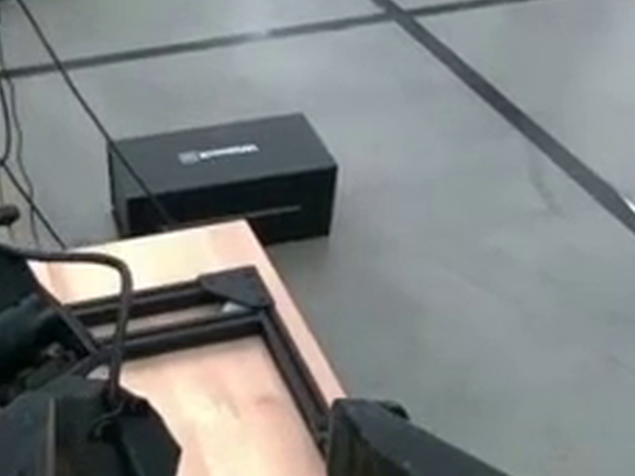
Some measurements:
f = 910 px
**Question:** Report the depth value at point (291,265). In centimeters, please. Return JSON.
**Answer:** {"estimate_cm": 231.3}

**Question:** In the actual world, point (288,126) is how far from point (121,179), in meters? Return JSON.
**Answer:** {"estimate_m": 0.464}

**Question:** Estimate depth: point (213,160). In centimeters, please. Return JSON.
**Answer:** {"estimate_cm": 223.5}

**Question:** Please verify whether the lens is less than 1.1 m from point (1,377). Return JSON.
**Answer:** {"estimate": true}

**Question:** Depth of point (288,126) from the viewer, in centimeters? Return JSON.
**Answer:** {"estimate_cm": 238.8}

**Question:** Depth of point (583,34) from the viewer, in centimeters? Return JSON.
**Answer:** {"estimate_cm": 348.2}

